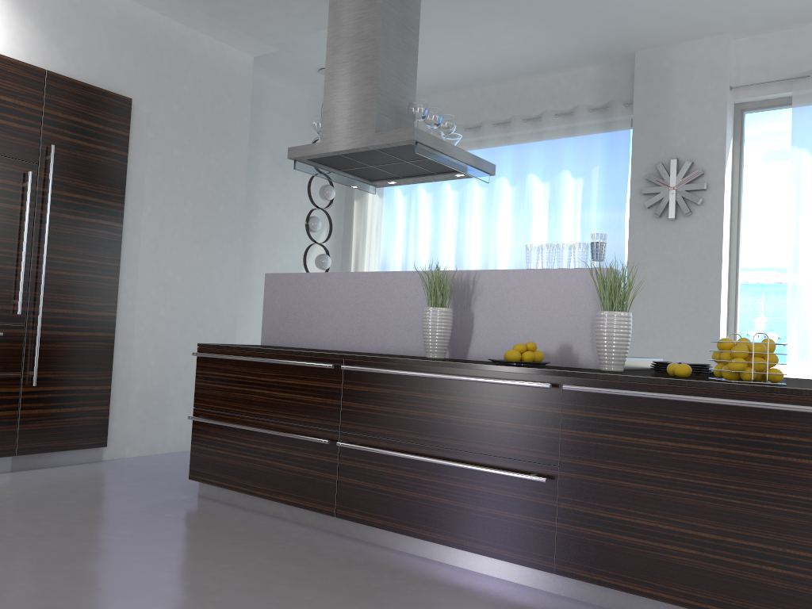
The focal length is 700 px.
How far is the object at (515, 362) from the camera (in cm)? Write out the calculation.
Endpoints: (490, 361), (547, 365)
Physical size ~ 24.9 cm
Apparent size = sqrt((547 - 490)**2 + (365 - 361)**2) = 57 px
Depth = focal length * physical size / apparent size = 700 * 24.9 / 57 = 305.8 cm
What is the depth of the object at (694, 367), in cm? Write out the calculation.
Endpoints: (650, 369), (711, 370)
Physical size ~ 26.7 cm
Apparent size = sqrt((711 - 650)**2 + (370 - 369)**2) = 61 px
Depth = focal length * physical size / apparent size = 700 * 26.7 / 61 = 306.4 cm
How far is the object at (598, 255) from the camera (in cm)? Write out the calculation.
Endpoints: (598, 241), (596, 266)
Physical size ~ 11.4 cm
Apparent size = sqrt((598 - 596)**2 + (266 - 241)**2) = 25 px
Depth = focal length * physical size / apparent size = 700 * 11.4 / 25 = 319.2 cm
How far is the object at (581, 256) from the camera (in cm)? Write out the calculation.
Endpoints: (581, 242), (581, 268)
Physical size ~ 11.7 cm
Apparent size = 268 - 242 = 26 px
Depth = focal length * physical size / apparent size = 700 * 11.7 / 26 = 315.0 cm
